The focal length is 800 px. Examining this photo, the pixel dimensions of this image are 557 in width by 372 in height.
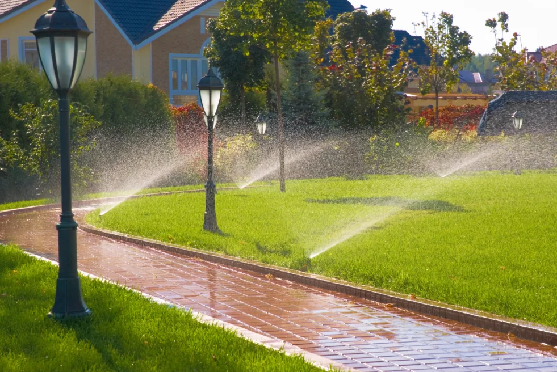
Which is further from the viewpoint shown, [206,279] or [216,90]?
[216,90]

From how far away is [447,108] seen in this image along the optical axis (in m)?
42.8

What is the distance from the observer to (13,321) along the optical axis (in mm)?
6823

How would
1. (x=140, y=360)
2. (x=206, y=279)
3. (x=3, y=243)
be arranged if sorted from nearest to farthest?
(x=140, y=360) → (x=206, y=279) → (x=3, y=243)

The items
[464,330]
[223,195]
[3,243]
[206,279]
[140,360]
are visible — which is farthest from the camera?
[223,195]

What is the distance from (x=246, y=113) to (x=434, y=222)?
759 inches

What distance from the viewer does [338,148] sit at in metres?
28.6

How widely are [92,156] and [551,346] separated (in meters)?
17.9

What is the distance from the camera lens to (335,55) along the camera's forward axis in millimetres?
31429

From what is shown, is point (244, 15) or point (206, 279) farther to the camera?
point (244, 15)

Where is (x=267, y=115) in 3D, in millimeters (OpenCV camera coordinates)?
(-406, -2642, 30309)

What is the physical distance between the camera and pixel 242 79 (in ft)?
101

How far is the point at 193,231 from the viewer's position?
13.0 m

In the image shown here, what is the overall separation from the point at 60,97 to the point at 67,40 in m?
0.50

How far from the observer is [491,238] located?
11236 millimetres

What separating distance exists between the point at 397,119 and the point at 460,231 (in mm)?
16150

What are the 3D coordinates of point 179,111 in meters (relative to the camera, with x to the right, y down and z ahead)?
(-3.59, -2.69, 29.25)

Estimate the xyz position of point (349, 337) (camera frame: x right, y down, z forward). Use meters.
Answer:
(0.59, 1.26, 6.70)

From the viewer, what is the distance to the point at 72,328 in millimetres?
6641

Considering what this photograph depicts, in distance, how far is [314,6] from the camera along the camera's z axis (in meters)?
20.7

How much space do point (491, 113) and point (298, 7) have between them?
14.4 metres

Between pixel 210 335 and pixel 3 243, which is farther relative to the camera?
pixel 3 243

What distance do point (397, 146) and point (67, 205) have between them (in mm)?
21852
